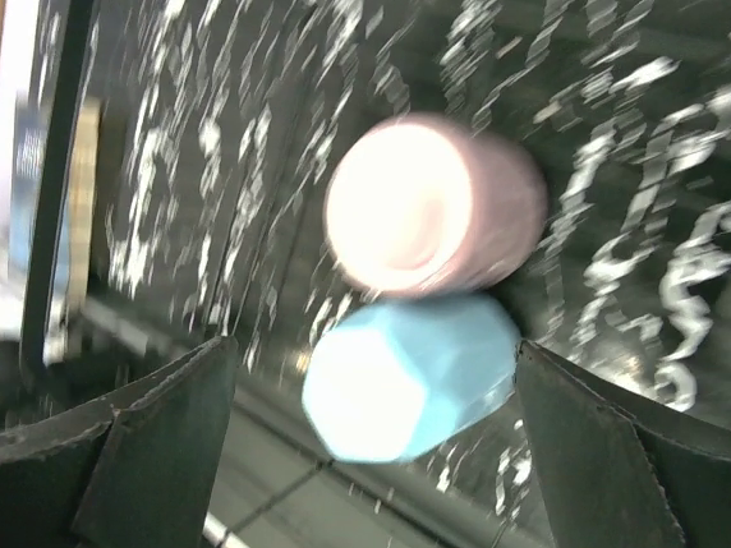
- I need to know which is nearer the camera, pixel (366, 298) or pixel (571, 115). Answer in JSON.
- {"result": "pixel (571, 115)"}
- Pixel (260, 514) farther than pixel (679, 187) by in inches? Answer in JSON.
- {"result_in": 6.9}
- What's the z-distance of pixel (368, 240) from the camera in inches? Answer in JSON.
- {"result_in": 9.4}
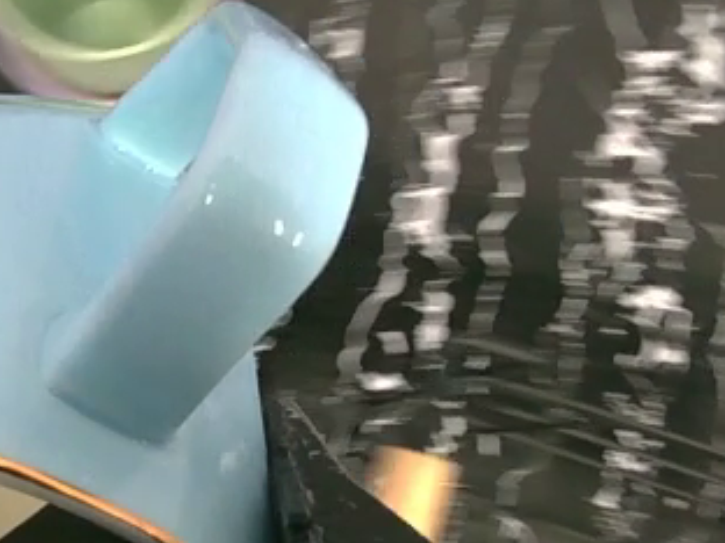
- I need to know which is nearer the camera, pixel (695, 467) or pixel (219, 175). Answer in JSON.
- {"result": "pixel (219, 175)"}
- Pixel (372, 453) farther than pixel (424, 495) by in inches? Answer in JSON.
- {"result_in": 7.8}
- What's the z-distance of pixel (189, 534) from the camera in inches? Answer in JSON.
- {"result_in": 3.3}
